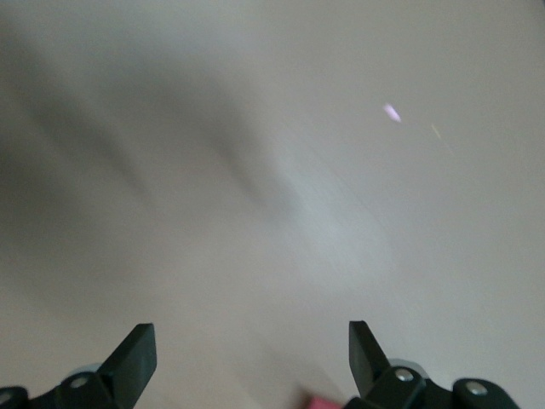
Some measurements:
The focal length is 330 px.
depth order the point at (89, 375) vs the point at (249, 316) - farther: point at (249, 316)
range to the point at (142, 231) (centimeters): 30
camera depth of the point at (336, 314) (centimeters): 34
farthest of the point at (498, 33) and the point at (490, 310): point at (490, 310)
